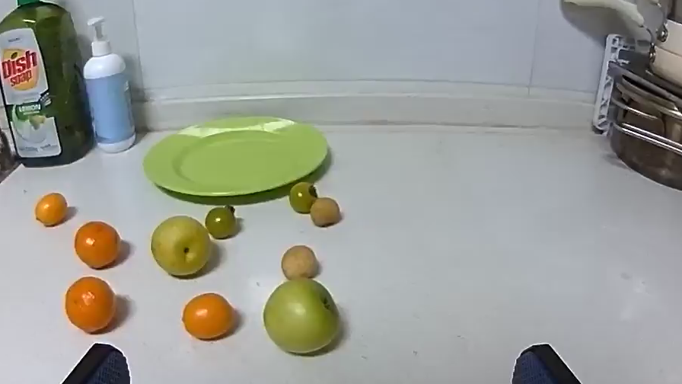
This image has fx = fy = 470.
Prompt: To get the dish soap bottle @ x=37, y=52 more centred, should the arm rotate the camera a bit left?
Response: yes

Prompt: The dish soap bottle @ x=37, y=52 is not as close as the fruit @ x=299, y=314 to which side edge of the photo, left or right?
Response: right

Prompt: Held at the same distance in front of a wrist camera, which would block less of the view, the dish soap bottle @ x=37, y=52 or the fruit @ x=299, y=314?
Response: the fruit

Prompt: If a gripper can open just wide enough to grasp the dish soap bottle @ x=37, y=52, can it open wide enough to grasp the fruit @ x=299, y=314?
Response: yes

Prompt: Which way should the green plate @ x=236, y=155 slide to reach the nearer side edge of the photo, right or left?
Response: left

